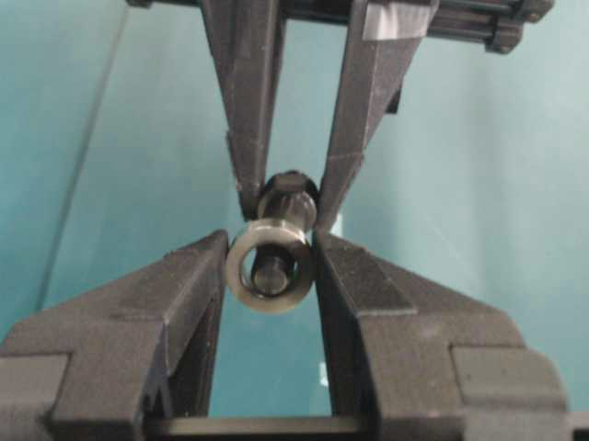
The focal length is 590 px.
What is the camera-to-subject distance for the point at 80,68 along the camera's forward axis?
0.372 m

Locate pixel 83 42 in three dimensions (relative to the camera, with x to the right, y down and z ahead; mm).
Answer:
(-132, -115, 385)

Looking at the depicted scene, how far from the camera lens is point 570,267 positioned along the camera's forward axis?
1.016 feet

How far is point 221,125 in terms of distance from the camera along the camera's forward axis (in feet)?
1.152

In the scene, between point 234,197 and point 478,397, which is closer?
point 478,397

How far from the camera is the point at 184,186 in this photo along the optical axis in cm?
32.6

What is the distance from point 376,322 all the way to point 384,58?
0.373ft

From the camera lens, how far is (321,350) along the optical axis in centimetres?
27.9

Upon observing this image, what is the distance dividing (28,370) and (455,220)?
28.0cm

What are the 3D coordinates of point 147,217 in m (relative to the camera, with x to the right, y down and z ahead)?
(-0.073, 0.000, 0.315)

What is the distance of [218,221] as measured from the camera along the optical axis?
12.40 inches

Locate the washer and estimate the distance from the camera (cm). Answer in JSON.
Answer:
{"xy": [268, 268], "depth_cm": 16.1}

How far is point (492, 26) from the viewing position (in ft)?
0.640

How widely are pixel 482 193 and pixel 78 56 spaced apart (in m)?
0.266

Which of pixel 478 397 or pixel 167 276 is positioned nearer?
pixel 478 397

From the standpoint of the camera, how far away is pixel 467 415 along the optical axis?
0.218 ft

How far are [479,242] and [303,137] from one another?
0.384 feet

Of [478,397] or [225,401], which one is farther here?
[225,401]
